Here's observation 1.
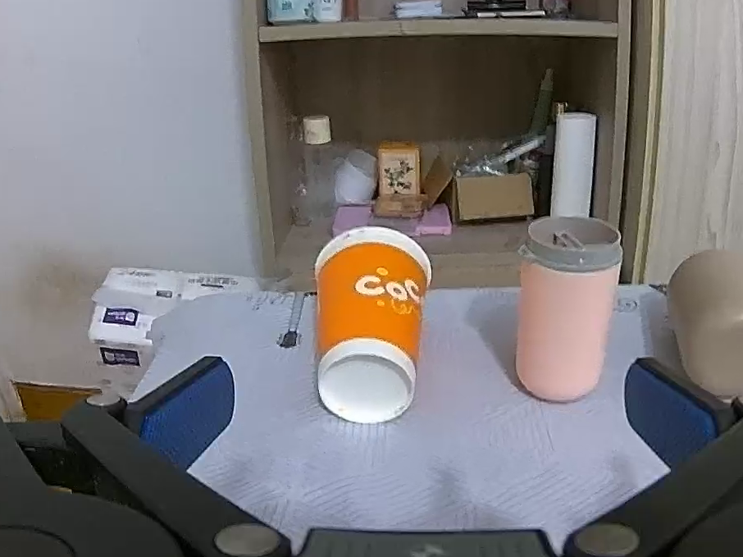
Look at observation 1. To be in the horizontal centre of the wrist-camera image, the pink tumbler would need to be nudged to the left.
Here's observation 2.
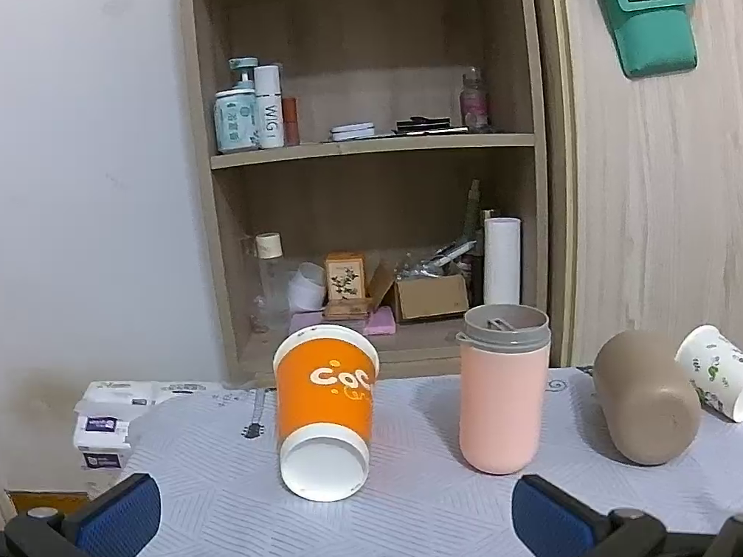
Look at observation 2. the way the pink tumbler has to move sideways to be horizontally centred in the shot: left.
